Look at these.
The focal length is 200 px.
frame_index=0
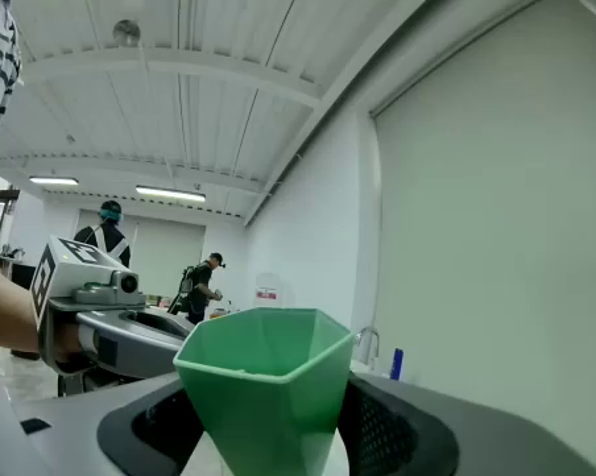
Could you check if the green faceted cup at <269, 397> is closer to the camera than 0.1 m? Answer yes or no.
Yes
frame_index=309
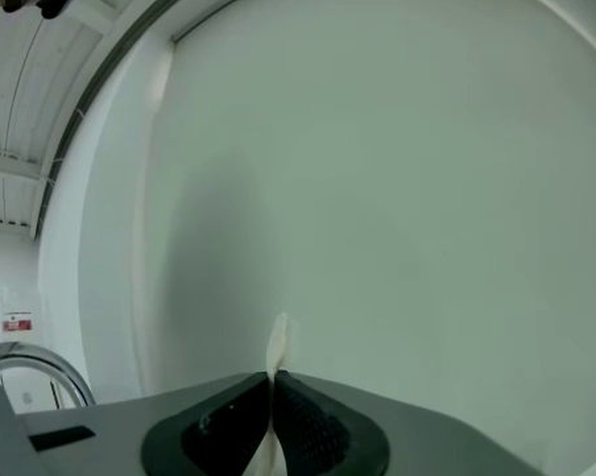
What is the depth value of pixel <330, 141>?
About 0.31 m
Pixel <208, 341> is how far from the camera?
About 0.30 m
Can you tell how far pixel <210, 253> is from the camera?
About 0.33 m
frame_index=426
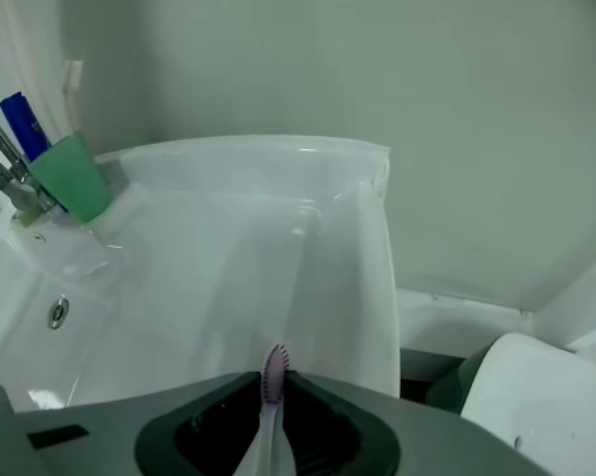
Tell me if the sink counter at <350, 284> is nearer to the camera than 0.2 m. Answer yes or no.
Yes
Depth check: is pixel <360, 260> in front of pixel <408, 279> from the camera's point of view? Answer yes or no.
Yes
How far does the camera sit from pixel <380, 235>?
About 0.14 m
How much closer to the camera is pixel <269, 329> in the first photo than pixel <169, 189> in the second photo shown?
0.32 m
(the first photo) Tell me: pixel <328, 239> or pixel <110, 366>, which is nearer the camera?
Pixel <110, 366>
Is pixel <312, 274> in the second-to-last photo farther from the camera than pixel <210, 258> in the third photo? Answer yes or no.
Yes
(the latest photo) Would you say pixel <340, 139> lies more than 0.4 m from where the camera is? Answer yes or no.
No
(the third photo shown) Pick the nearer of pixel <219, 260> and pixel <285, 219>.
Pixel <219, 260>
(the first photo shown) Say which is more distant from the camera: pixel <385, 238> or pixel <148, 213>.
Pixel <148, 213>
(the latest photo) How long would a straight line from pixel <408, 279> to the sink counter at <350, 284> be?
About 0.41 m
